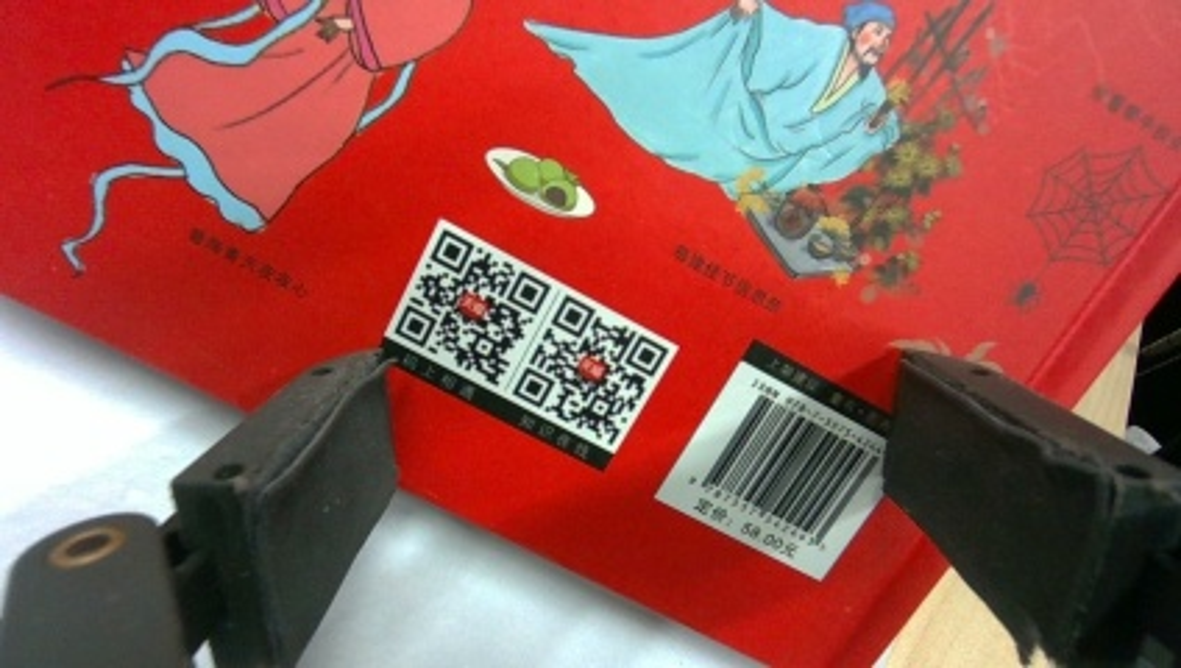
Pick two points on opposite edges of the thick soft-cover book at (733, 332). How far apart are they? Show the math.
Real span ≈ 15.4 cm
Opposite edges: (90, 332), (1126, 332)
Span in the image = 1126 − 90 = 1036 px
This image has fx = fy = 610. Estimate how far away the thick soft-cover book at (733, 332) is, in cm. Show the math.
Depth = focal length × real span ÷ span in the image = 610 × 15.4 ÷ 1036 = 9.1 cm
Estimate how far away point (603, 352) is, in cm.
8.8
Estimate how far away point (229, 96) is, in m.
0.08
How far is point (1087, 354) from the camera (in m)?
0.09
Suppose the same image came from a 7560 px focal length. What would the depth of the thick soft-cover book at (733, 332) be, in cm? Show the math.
Depth = focal length × real span ÷ span in the image = 7560 × 15.4 ÷ 1036 = 112.4 cm
